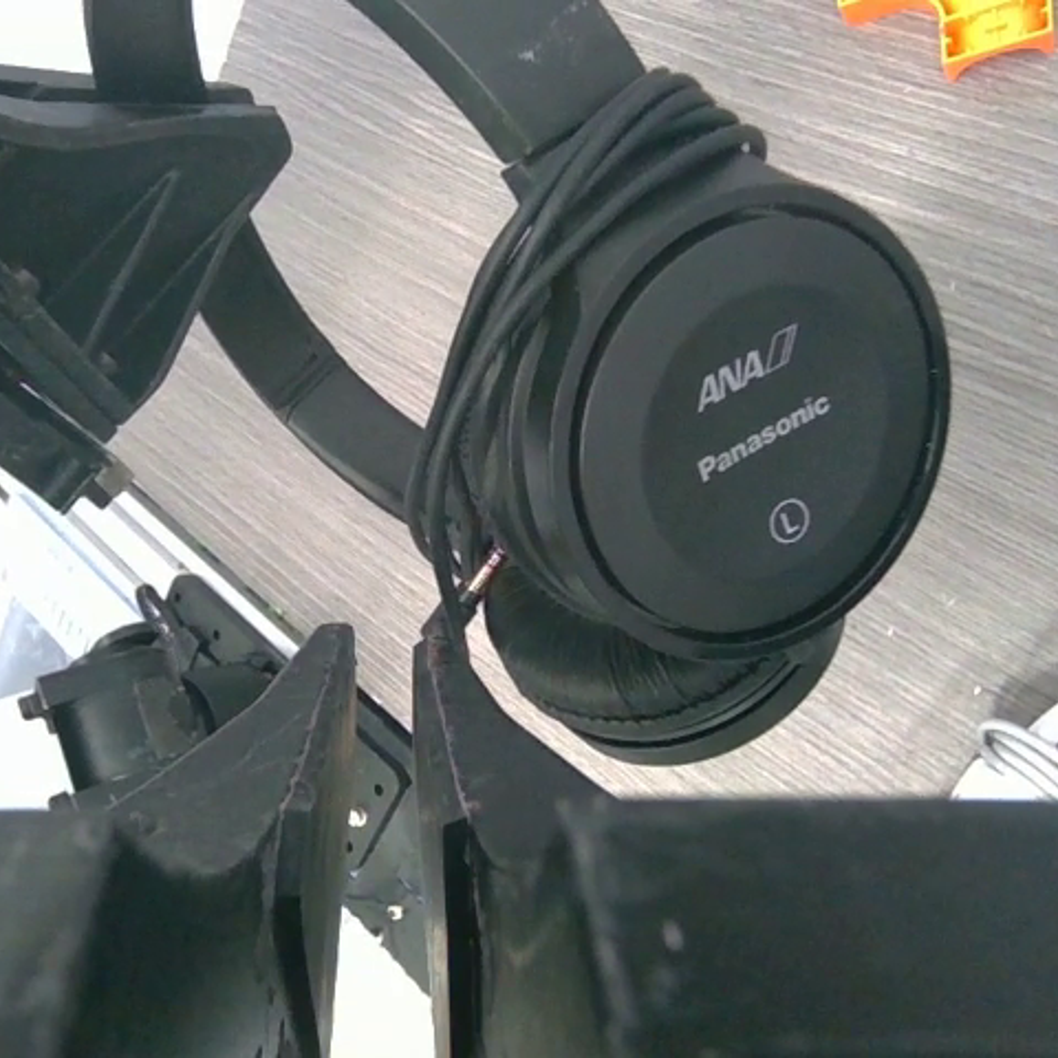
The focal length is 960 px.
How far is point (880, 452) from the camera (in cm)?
14.1
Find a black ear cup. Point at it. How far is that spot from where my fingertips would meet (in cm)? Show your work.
Where the fingertips would meet: at (379, 656), depth: about 14.9 cm
Black ear cup: at (660, 706), depth: about 17.0 cm
Ahead = object depth - fingertip depth = 17.0 - 14.9 = 2.1 cm
Right of the fingertips: about 5.0 cm
Down from the fingertips: about 1.2 cm
Total distance = sqrt(ahead^2 + right^2 + down^2) = sqrt(2.1^2 + 5.0^2 + 1.2^2) = 5.6 cm
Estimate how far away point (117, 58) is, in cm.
18.4
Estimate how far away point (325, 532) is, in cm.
52.6
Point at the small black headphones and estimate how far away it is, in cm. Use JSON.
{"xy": [660, 483], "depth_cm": 13.4}
